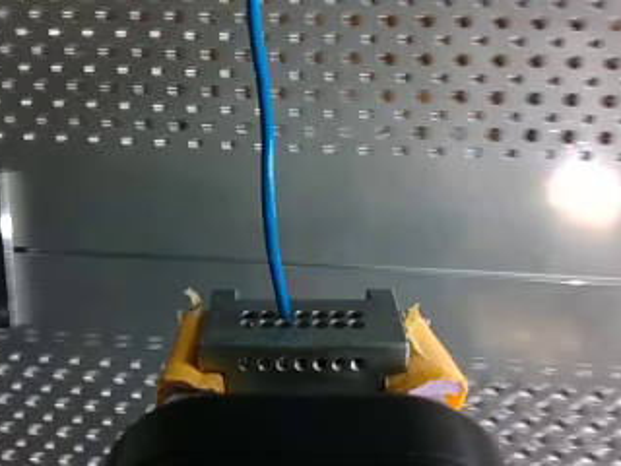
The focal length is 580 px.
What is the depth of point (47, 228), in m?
0.36
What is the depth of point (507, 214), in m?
0.34
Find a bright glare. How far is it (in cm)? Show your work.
Location: (587, 193)
Opposite edges: (576, 226), (598, 160)
Apparent size = sqrt((598 - 576)^2 + (226 - 160)^2) = 70 px
True size: about 3.8 cm
Distance = focal length * true size / apparent size = 580 * 3.8 / 70 = 31.5 cm
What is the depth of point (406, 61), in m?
0.33
